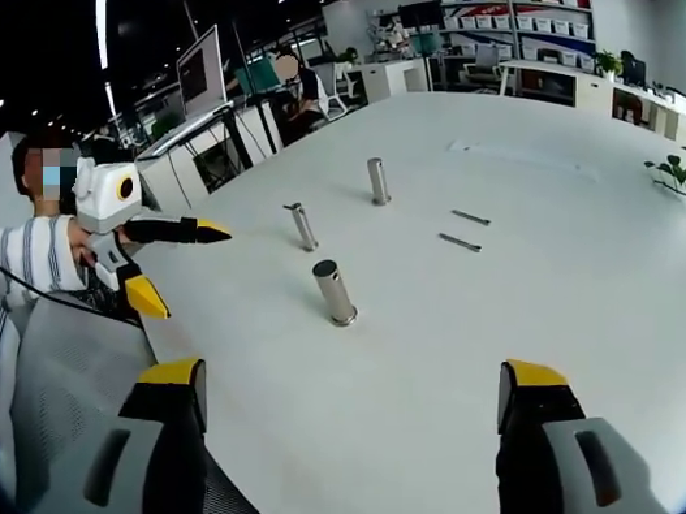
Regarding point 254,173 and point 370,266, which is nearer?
point 370,266

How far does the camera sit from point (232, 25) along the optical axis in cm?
134.8

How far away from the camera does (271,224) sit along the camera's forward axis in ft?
1.37

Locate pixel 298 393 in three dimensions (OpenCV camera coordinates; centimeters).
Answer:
(-3.6, 11.3, 20.5)

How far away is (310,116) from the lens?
2.31 metres

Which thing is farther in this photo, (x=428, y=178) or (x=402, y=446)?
(x=428, y=178)

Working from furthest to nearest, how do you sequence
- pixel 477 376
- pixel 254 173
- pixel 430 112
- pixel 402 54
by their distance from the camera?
pixel 402 54 → pixel 430 112 → pixel 254 173 → pixel 477 376

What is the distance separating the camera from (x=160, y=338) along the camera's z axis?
0.28 meters

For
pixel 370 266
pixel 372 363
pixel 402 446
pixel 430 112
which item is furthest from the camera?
pixel 430 112

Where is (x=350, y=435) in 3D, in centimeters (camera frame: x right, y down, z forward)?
(0.6, 13.0, 17.1)

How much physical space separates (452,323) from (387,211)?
0.631ft

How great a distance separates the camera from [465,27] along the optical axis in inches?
137.70

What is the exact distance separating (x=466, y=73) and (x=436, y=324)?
5266mm

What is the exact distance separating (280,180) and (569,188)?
0.54 m

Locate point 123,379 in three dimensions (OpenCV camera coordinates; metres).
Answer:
(-0.250, 0.145, 0.217)

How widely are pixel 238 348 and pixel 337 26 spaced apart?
6.29 m

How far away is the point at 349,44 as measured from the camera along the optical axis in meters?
4.40

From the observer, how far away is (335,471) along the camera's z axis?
15.1 cm

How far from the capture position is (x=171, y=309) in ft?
1.05

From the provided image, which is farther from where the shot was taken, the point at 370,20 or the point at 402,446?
the point at 370,20

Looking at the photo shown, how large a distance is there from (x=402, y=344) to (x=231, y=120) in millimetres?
907

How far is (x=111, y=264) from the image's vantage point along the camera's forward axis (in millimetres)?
186

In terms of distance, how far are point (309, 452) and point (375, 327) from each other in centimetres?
12.2
